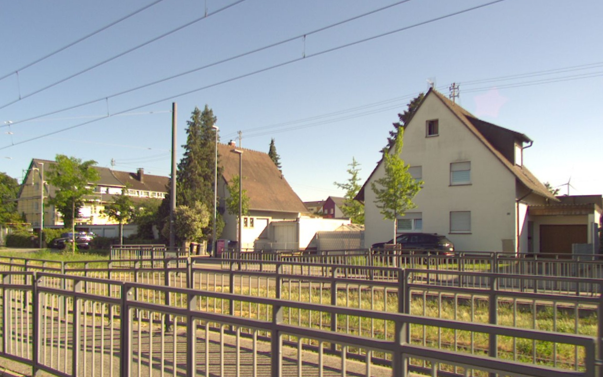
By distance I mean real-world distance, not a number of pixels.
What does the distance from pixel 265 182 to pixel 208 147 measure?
7.65 m

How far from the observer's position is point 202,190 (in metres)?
36.5

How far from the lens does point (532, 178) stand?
32.2 meters

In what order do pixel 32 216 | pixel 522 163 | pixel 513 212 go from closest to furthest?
pixel 513 212, pixel 522 163, pixel 32 216

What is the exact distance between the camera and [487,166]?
88.8 ft

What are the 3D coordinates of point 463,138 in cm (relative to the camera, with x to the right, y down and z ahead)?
(895, -265, 2794)

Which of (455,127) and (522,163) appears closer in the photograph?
(455,127)

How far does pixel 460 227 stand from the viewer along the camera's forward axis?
27.7 metres

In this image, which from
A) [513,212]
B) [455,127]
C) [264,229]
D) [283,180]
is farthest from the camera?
[283,180]

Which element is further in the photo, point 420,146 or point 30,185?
point 30,185

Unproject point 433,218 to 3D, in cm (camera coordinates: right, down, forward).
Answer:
(754, 171, 2850)

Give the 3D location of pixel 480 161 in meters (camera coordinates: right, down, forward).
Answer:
(9.68, -1.36, 27.31)

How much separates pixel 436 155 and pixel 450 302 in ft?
63.3

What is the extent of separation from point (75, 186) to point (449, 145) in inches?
832

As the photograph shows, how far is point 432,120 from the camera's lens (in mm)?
29030

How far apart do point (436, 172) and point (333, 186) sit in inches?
1176

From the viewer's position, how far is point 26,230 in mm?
52804

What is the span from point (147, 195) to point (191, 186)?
138 ft

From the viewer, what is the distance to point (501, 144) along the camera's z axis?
29468mm

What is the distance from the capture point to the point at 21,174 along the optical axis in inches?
2504

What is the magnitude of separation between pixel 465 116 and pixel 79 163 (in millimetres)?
23202

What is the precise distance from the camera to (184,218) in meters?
33.4

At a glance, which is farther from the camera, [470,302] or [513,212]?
[513,212]
